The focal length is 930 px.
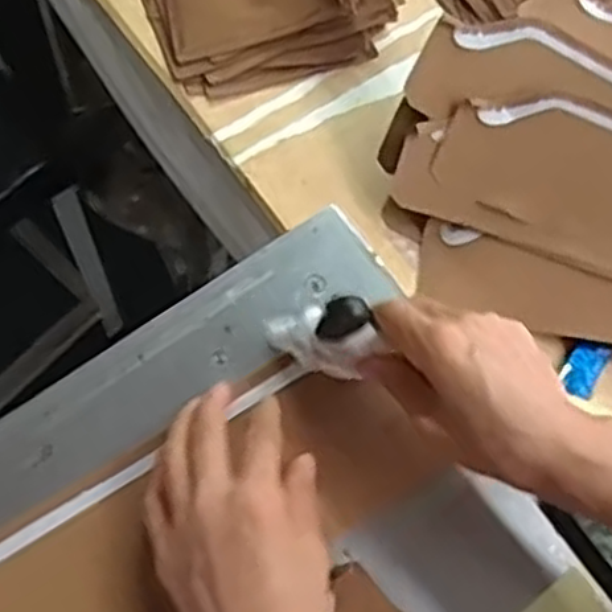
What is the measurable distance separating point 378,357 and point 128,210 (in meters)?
0.639

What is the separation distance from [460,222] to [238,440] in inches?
11.31

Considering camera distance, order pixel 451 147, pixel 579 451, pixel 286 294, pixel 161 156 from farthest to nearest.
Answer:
pixel 161 156 > pixel 451 147 > pixel 286 294 > pixel 579 451

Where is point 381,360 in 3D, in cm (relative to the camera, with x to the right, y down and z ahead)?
(3.9, 2.8, 49.7)

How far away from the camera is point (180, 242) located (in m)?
1.070

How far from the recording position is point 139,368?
0.534 meters

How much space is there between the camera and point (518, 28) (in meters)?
0.658

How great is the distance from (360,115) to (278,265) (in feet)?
0.676

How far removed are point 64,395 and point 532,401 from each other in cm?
25.8

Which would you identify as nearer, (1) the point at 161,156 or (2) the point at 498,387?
(2) the point at 498,387

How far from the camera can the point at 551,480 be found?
42.7 centimetres

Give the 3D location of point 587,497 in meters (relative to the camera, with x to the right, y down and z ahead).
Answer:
(0.123, 0.083, 0.422)

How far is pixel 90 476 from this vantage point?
514 mm

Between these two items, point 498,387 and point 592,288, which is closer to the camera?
point 498,387

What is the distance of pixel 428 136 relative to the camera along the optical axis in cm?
67.6

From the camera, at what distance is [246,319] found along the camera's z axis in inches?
21.52

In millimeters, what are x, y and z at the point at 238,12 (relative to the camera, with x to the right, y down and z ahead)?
(-55, -238, 740)

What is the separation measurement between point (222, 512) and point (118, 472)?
0.335ft

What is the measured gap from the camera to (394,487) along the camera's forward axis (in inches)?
21.16

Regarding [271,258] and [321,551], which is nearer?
[321,551]

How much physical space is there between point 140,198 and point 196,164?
0.228m

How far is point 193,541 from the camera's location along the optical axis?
1.475ft

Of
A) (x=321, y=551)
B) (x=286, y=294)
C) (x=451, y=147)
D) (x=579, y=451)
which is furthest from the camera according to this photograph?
(x=451, y=147)
